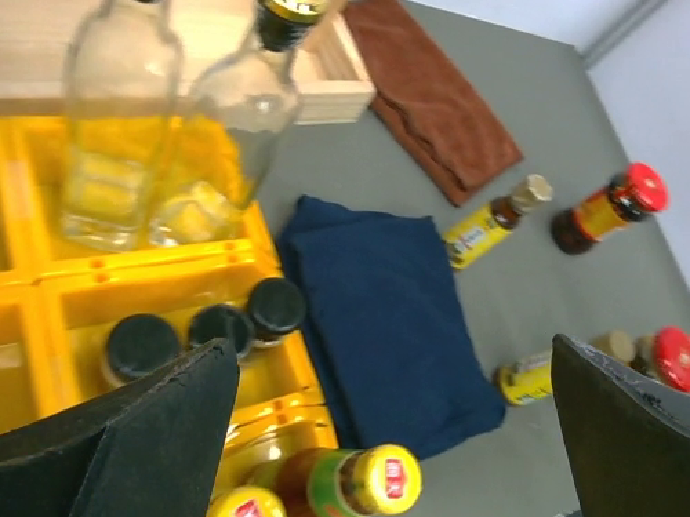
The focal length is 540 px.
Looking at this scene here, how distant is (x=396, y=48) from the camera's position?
2.313 ft

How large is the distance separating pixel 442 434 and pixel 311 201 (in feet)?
0.800

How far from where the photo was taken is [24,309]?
12.94 inches

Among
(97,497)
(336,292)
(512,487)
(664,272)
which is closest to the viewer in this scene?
(97,497)

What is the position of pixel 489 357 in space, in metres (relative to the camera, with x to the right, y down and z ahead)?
(0.156, 0.107, 0.569)

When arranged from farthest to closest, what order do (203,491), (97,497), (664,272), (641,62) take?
(641,62), (664,272), (203,491), (97,497)

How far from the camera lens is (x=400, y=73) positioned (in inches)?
27.03

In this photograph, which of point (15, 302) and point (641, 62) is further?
point (641, 62)

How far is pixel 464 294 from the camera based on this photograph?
1.941ft

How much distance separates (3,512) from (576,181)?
83.0cm

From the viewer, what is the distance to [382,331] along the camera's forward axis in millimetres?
474

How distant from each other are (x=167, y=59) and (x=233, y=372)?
211 millimetres

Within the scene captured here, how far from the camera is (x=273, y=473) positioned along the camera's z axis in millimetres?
352

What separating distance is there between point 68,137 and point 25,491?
31.2 cm

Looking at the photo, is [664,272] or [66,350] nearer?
[66,350]

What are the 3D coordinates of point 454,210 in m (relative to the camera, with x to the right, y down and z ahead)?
(0.132, -0.058, 0.642)

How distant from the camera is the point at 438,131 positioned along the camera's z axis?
671mm

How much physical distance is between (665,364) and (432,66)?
467mm

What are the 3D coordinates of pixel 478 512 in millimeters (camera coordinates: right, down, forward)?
(124, 237, 485)

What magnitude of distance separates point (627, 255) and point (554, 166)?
17.2cm

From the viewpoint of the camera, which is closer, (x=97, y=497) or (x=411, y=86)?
(x=97, y=497)

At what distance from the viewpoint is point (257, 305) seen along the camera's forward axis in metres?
0.361

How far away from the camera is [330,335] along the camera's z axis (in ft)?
1.509
